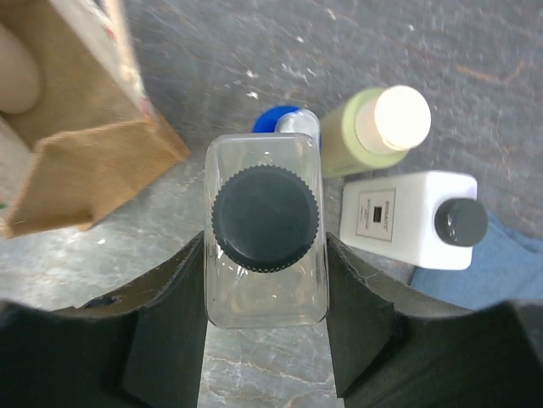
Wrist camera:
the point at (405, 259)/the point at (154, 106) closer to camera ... The point at (405, 259)
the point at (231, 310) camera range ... 12.7 centimeters
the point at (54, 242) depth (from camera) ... 34.3 centimeters
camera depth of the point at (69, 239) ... 34.6 centimeters
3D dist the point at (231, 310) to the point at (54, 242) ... 30.2 centimeters
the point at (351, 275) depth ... 9.5 centimeters
